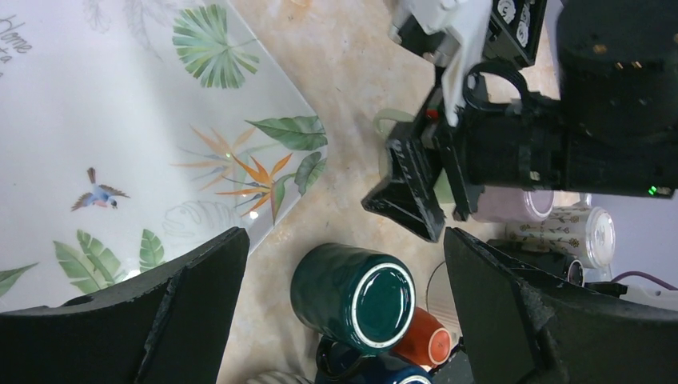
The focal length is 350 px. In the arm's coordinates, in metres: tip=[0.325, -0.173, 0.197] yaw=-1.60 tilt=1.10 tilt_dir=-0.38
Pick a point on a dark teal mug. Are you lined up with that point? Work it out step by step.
Dark teal mug: pixel (352, 295)
Where the gripper would land, going straight down: (228, 235)
Offset right in the picture ≈ 0.074 m
Offset up in the picture ≈ -0.046 m
Picture right, in the arm's axes = (cos(yaw), sin(yaw)) = (cos(-1.60), sin(-1.60)) = (-0.029, -1.000)
Picture up, in the arm's axes = (-sin(yaw), cos(yaw)) = (1.000, -0.029)
Move = offset right × picture right + offset up × picture up = 0.074 × (-0.029, -1.000) + (-0.046) × (1.000, -0.029) = (-0.048, -0.073) m
Goal = tip + move = (0.325, -0.173) + (-0.048, -0.073) = (0.277, -0.246) m
Length of the move = √((-0.048)² + (-0.073)²) = 0.087 m
Lined up (within 0.02 m)? 0.087 ≥ 0.02, so no
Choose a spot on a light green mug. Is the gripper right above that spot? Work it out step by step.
Light green mug: pixel (387, 112)
Where the gripper would land, going straight down: (228, 235)
Offset right in the picture ≈ 0.177 m
Offset up in the picture ≈ 0.144 m
Picture right, in the arm's axes = (cos(yaw), sin(yaw)) = (cos(-1.60), sin(-1.60)) = (-0.029, -1.000)
Picture up, in the arm's axes = (-sin(yaw), cos(yaw)) = (1.000, -0.029)
Move = offset right × picture right + offset up × picture up = 0.177 × (-0.029, -1.000) + 0.144 × (1.000, -0.029) = (0.139, -0.181) m
Goal = tip + move = (0.325, -0.173) + (0.139, -0.181) = (0.464, -0.354) m
Length of the move = √(0.139² + (-0.181)²) = 0.228 m
Lined up (within 0.02 m)? 0.228 ≥ 0.02, so no
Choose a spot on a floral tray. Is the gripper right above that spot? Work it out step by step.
Floral tray: pixel (163, 144)
Where the gripper would land, going straight down: (228, 235)
Offset right in the picture ≈ -0.055 m
Offset up in the picture ≈ 0.069 m
Picture right, in the arm's axes = (cos(yaw), sin(yaw)) = (cos(-1.60), sin(-1.60)) = (-0.029, -1.000)
Picture up, in the arm's axes = (-sin(yaw), cos(yaw)) = (1.000, -0.029)
Move = offset right × picture right + offset up × picture up = -0.055 × (-0.029, -1.000) + 0.069 × (1.000, -0.029) = (0.071, 0.053) m
Goal = tip + move = (0.325, -0.173) + (0.071, 0.053) = (0.396, -0.120) m
Length of the move = √(0.071² + 0.053²) = 0.089 m
Lined up (within 0.02 m)? 0.089 ≥ 0.02, so no
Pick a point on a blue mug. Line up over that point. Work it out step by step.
Blue mug: pixel (344, 366)
Where the gripper would land, going straight down: (228, 235)
Offset right in the picture ≈ 0.103 m
Offset up in the picture ≈ -0.119 m
Picture right, in the arm's axes = (cos(yaw), sin(yaw)) = (cos(-1.60), sin(-1.60)) = (-0.029, -1.000)
Picture up, in the arm's axes = (-sin(yaw), cos(yaw)) = (1.000, -0.029)
Move = offset right × picture right + offset up × picture up = 0.103 × (-0.029, -1.000) + (-0.119) × (1.000, -0.029) = (-0.122, -0.100) m
Goal = tip + move = (0.325, -0.173) + (-0.122, -0.100) = (0.203, -0.273) m
Length of the move = √((-0.122)² + (-0.100)²) = 0.158 m
Already lined up (within 0.02 m)? 0.158 ≥ 0.02, so no
